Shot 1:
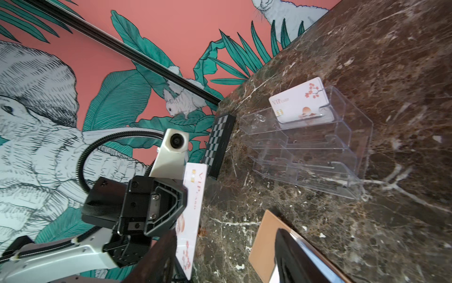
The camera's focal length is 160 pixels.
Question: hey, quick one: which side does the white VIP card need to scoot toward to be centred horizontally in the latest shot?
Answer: Left.

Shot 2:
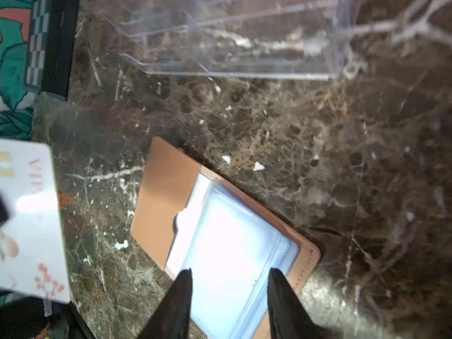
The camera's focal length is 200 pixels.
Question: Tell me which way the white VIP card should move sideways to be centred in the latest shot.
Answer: Right.

